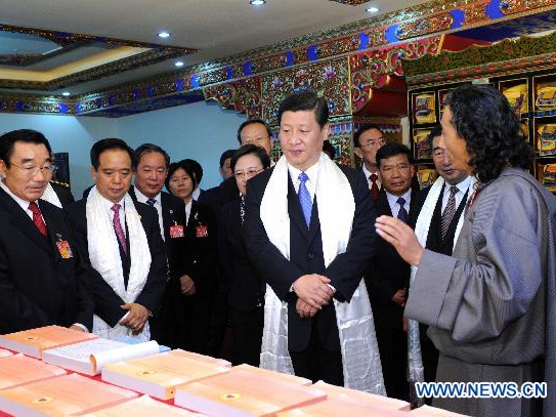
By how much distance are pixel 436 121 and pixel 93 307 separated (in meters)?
2.77

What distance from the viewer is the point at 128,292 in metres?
2.73

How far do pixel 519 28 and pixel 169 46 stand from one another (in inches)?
138

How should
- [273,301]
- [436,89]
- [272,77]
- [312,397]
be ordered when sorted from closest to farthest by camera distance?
[312,397]
[273,301]
[436,89]
[272,77]

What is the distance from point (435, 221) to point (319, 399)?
177cm

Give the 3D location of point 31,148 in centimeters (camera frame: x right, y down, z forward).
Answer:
(-91, -22, 222)

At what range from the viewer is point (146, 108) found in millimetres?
9261

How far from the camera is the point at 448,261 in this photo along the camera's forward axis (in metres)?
1.54

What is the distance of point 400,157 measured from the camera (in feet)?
10.8

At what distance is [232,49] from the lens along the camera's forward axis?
6794mm

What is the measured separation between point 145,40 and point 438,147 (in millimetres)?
4124

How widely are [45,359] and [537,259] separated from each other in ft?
3.95

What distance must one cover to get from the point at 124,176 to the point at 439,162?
1.47 metres

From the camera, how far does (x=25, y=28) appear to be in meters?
5.54

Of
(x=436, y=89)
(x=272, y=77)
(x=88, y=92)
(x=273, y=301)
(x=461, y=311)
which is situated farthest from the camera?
(x=88, y=92)

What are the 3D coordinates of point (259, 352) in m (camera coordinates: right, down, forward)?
(-0.09, 0.70, 2.94)

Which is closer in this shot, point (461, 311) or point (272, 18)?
point (461, 311)

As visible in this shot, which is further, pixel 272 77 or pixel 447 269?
pixel 272 77

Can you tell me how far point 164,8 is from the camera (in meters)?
5.05

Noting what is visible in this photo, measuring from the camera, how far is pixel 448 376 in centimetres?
168

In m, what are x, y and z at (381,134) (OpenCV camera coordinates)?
(0.72, -0.51, 4.24)

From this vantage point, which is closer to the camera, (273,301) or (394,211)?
(273,301)

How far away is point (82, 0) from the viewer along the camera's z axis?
4763 millimetres
